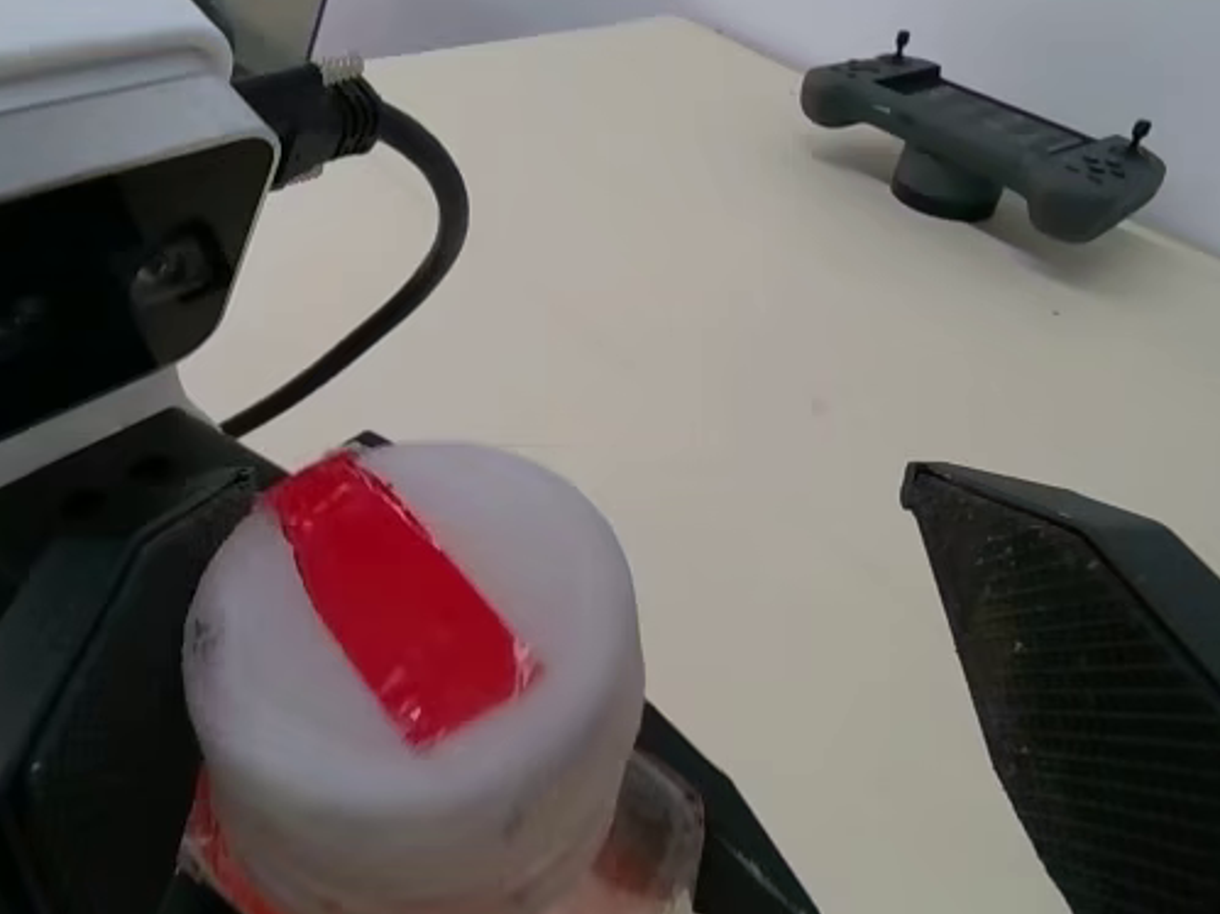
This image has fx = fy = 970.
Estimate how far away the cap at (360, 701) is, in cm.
8.3
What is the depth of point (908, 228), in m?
0.562
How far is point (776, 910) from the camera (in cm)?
10.7
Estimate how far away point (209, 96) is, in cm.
10.2
